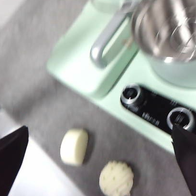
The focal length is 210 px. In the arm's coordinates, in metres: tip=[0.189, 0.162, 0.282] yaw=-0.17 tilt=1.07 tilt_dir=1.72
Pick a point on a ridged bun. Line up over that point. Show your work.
Ridged bun: at (116, 178)
Going straight down, the gripper lands at: (189, 193)
Error right in the picture ≈ -0.098 m
Error up in the picture ≈ 0.024 m
Picture right, in the arm's axes = (cos(yaw), sin(yaw)) = (cos(-0.17), sin(-0.17)) = (0.986, -0.169)
Picture up, in the arm's axes = (-sin(yaw), cos(yaw)) = (0.169, 0.986)
Move = error right × picture right + error up × picture up = -0.098 × (0.986, -0.169) + 0.024 × (0.169, 0.986) = (-0.093, 0.040) m
New position = tip + move = (0.189, 0.162) + (-0.093, 0.040) = (0.096, 0.202) m
Distance to move = √((-0.093)² + 0.040²) = 0.101 m
Lined up before moving (within 0.02 m)? 0.101 ≥ 0.02, so no
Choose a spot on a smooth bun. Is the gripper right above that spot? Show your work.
Smooth bun: at (74, 146)
Going straight down, the gripper lands at: (189, 193)
Error right in the picture ≈ -0.171 m
Error up in the picture ≈ 0.079 m
Picture right, in the arm's axes = (cos(yaw), sin(yaw)) = (cos(-0.17), sin(-0.17)) = (0.986, -0.169)
Picture up, in the arm's axes = (-sin(yaw), cos(yaw)) = (0.169, 0.986)
Move = error right × picture right + error up × picture up = -0.171 × (0.986, -0.169) + 0.079 × (0.169, 0.986) = (-0.155, 0.107) m
New position = tip + move = (0.189, 0.162) + (-0.155, 0.107) = (0.034, 0.269) m
Distance to move = √((-0.155)² + 0.107²) = 0.188 m
Lined up (within 0.02 m)? 0.188 ≥ 0.02, so no
